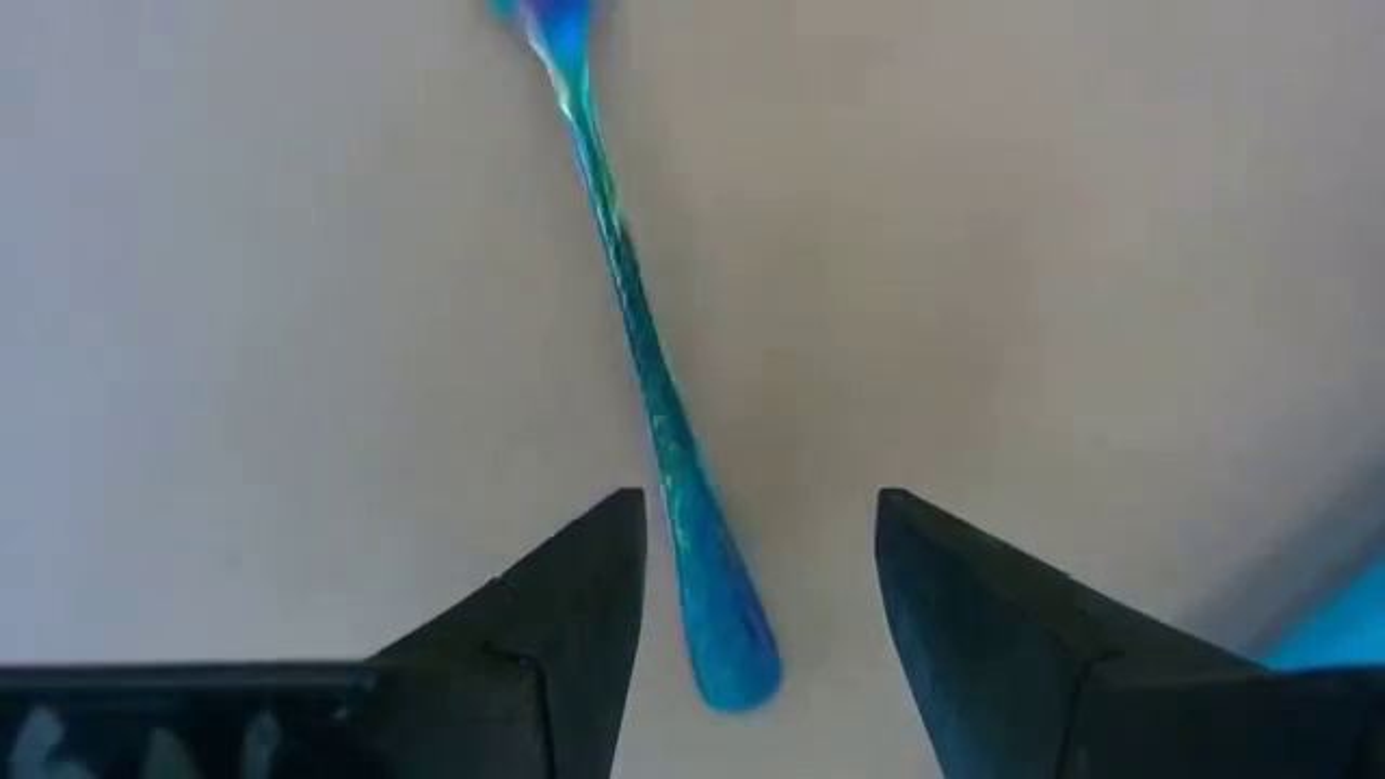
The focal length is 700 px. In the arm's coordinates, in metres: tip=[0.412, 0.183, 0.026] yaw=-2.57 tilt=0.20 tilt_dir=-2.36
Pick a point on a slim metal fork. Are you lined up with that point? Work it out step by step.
Slim metal fork: pixel (648, 390)
Going straight down, the gripper lands at: (736, 472)
Gap right in the image ≈ -0.016 m
Gap up in the image ≈ 0.017 m
Image right, in the arm's axes = (cos(yaw), sin(yaw)) = (cos(-2.57), sin(-2.57)) = (-0.841, -0.541)
Image up, in the arm's axes = (-sin(yaw), cos(yaw)) = (0.541, -0.841)
Move = gap right × image right + gap up × image up = -0.016 × (-0.841, -0.541) + 0.017 × (0.541, -0.841) = (0.023, -0.006) m
Target = tip + move = (0.412, 0.183) + (0.023, -0.006) = (0.435, 0.177) m
Length of the move = √(0.023² + (-0.006)²) = 0.024 m
Lined up (within 0.02 m)? 0.024 ≥ 0.02, so no
